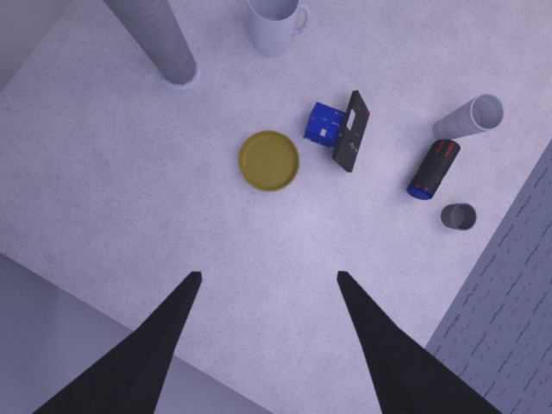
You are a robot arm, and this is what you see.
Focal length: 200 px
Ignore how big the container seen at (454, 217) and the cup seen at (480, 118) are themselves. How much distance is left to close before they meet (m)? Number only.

0.147

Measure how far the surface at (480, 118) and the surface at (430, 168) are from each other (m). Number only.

0.147

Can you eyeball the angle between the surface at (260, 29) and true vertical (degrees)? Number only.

2

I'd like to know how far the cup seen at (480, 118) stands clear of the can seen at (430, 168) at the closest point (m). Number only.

0.014

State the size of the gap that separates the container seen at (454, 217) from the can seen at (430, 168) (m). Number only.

0.062

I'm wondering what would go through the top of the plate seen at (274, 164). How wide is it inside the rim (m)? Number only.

0.125

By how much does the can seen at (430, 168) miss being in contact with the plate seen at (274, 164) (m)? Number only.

0.253

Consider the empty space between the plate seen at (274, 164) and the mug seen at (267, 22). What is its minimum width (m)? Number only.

0.168

